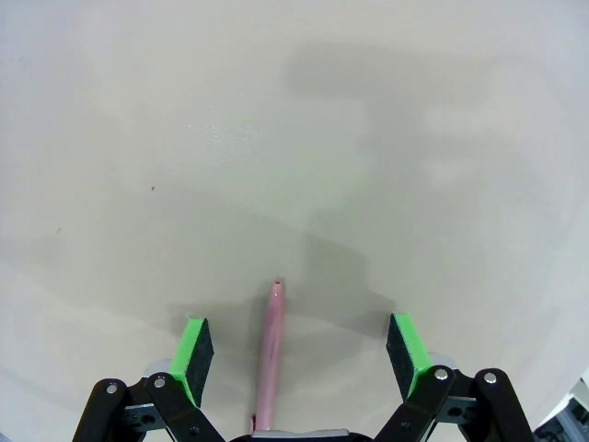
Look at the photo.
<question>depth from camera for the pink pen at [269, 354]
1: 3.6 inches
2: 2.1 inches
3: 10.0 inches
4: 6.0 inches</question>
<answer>4</answer>
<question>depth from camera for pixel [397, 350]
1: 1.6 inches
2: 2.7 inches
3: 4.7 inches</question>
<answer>3</answer>
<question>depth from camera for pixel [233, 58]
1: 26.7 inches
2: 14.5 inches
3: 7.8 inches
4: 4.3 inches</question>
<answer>4</answer>
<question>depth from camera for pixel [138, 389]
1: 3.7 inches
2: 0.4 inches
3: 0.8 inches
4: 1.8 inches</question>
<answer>1</answer>
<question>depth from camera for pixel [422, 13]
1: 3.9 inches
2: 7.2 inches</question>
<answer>1</answer>
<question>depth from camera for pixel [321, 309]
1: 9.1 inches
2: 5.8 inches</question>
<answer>2</answer>
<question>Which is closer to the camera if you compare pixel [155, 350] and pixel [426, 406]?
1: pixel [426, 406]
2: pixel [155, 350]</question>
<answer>1</answer>
